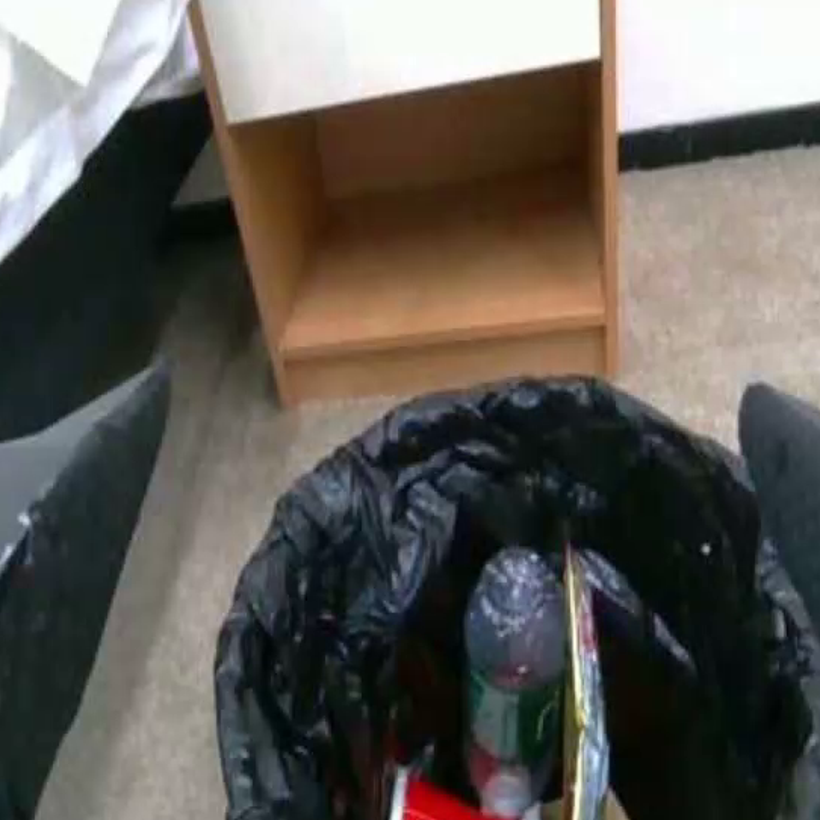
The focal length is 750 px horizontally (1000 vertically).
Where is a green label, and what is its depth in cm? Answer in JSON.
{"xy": [512, 722], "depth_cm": 41.3}
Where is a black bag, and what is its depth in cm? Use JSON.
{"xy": [339, 646], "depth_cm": 40.6}
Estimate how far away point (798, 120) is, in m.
1.05
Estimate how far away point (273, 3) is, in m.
0.68
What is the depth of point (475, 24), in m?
0.67
